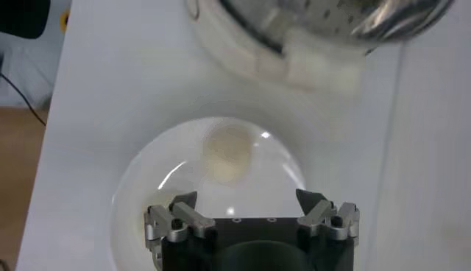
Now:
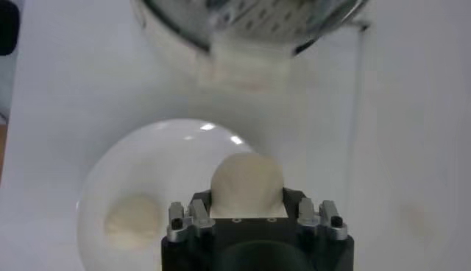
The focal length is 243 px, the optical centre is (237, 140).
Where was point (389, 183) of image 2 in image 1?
[421, 199]
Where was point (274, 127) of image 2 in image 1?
[312, 132]
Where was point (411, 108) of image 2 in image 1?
[449, 123]
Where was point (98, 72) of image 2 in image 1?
[143, 62]
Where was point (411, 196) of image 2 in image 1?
[442, 214]
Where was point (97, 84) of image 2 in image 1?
[140, 74]
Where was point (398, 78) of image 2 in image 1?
[438, 91]
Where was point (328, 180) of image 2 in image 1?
[361, 190]
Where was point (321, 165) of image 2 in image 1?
[355, 175]
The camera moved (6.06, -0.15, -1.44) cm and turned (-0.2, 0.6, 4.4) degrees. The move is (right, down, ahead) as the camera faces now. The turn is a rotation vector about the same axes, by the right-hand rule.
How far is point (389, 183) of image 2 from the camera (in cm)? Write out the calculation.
In image 1: (421, 199)
Lens distortion: small
With the camera's turn undone = (421, 199) rotated by (0.2, -0.6, -4.4) degrees = (421, 184)
Shift in x = 421 - 389 = 32 px
Pixels from centre = 421 - 237 = 184 px
Depth = (focal length · move right - pixels from centre · move ahead) / shift = (243 · 6.06 - 184 · (-1.44)) / 32 = (1472.58 - (-264.96)) / 32 = 1737.54 / 32 = 54.3 cm
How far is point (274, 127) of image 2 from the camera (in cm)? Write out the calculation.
In image 1: (312, 132)
Lens distortion: small
With the camera's turn undone = (312, 132) rotated by (0.2, -0.6, -4.4) degrees = (308, 126)
Shift in x = 308 - 274 = 34 px
Pixels from centre = 308 - 237 = 71 px
Depth = (focal length · move right - pixels from centre · move ahead) / shift = (243 · 6.06 - 71 · (-1.44)) / 34 = (1472.58 - (-102.24)) / 34 = 1574.82 / 34 = 46.3 cm
